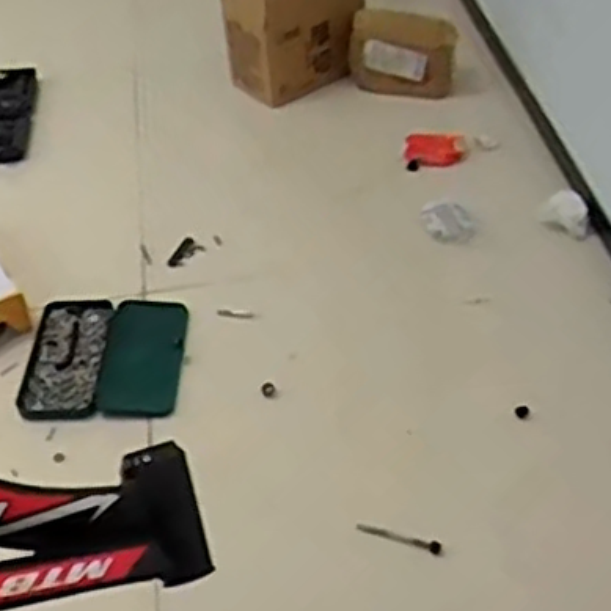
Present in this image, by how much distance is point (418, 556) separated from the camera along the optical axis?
1.24m

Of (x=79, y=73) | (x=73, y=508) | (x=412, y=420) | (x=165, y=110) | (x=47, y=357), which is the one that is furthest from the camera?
(x=79, y=73)

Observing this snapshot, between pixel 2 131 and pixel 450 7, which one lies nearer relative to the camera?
pixel 2 131

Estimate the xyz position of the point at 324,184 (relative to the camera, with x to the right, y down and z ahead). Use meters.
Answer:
(0.034, -0.216, 1.782)

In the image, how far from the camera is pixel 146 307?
5.188 ft

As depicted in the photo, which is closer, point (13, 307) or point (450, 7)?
point (13, 307)

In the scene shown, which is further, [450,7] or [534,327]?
[450,7]

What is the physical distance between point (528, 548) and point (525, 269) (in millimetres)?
555

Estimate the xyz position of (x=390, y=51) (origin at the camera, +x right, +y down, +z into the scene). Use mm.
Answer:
(159, -477, 1886)

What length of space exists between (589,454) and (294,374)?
44.5 cm

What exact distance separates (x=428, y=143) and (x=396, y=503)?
0.77 meters

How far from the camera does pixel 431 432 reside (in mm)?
1385

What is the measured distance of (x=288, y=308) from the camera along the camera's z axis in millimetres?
1591

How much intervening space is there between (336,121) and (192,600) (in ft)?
3.43

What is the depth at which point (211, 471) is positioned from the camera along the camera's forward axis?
1305 millimetres

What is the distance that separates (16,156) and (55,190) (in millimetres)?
104

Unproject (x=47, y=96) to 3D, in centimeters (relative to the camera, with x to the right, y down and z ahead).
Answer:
(-55.2, -44.5, 211.4)

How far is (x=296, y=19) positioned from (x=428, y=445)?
3.048 feet

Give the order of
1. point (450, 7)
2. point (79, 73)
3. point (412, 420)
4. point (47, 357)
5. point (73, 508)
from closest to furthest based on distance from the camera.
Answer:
point (73, 508) → point (412, 420) → point (47, 357) → point (79, 73) → point (450, 7)

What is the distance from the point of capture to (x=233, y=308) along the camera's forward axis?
159.4 cm

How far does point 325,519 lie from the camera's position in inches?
49.60

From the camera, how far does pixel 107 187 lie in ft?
6.13

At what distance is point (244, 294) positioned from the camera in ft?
5.29
